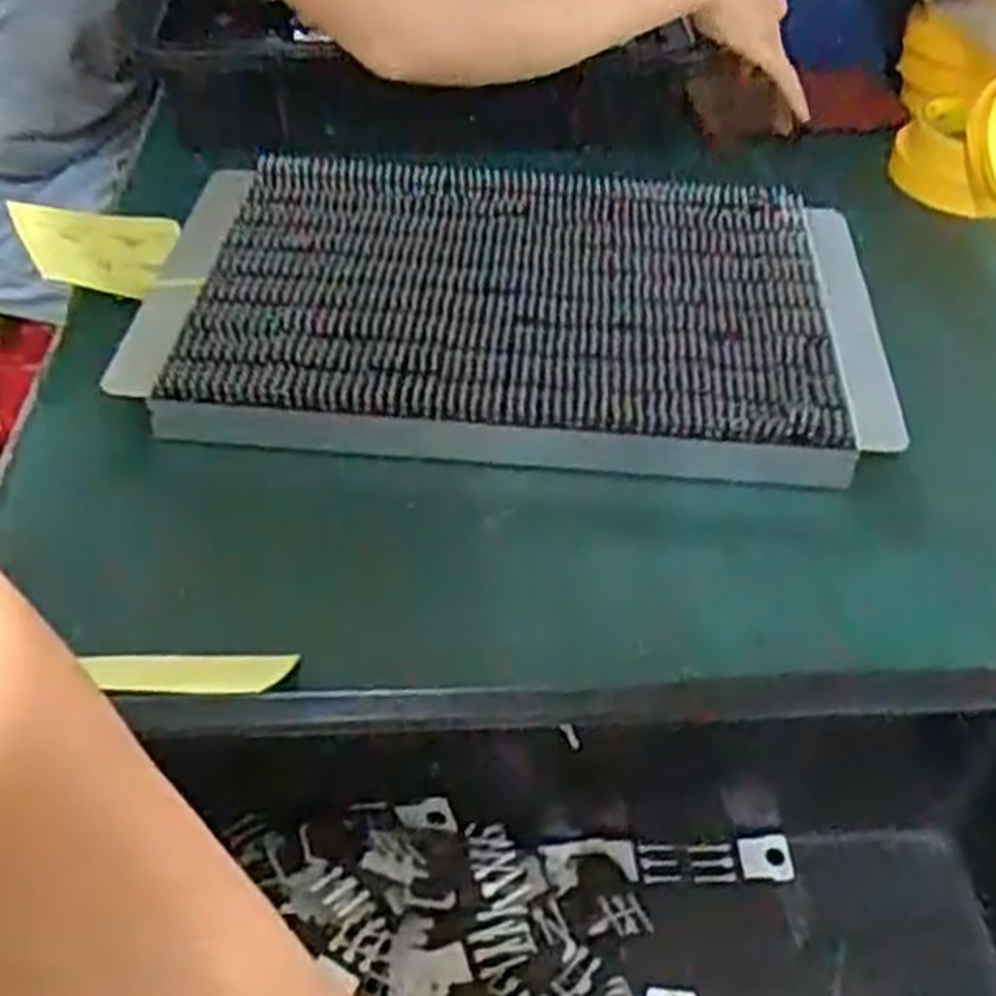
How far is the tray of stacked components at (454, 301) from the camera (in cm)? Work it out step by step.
Edges: (106, 373), (908, 431)
Physical size: about 43.0 cm
Apparent size = sqrt((908 - 106)^2 + (431 - 373)^2) = 804 px
Focal length: about 1100 px
Distance = focal length * physical size / apparent size = 1100 * 43.0 / 804 = 58.8 cm
